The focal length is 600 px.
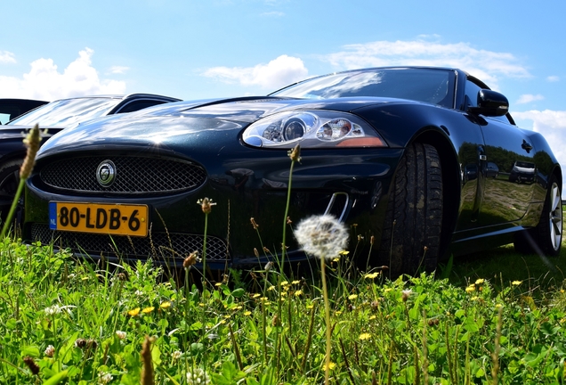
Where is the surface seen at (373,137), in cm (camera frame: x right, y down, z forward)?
(39, -23, 257)

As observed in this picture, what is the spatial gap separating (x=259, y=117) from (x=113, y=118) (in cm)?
94

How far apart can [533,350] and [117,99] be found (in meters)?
4.64

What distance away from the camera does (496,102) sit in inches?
149

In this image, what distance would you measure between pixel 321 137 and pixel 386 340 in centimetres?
107

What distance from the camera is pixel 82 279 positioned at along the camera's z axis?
240 centimetres

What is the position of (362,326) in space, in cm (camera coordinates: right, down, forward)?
(24, 40, 178)

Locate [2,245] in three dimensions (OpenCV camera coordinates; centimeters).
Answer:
(-149, 28, 317)

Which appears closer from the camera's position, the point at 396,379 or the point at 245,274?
the point at 396,379

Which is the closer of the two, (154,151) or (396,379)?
(396,379)

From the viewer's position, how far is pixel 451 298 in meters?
2.12

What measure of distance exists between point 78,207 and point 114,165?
0.28 m

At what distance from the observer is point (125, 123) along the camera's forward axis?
296 centimetres

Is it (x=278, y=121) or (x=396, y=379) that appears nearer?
(x=396, y=379)

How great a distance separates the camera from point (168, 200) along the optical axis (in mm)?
2547

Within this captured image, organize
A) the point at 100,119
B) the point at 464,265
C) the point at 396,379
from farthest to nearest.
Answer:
the point at 464,265 → the point at 100,119 → the point at 396,379

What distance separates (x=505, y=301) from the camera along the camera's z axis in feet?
6.93

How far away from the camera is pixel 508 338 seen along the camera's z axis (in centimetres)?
172

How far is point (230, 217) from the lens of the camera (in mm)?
2471

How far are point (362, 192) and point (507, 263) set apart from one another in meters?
2.16

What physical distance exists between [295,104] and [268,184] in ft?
1.78

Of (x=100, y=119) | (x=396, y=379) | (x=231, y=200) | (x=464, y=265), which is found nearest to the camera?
(x=396, y=379)

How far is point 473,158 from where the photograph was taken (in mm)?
3373
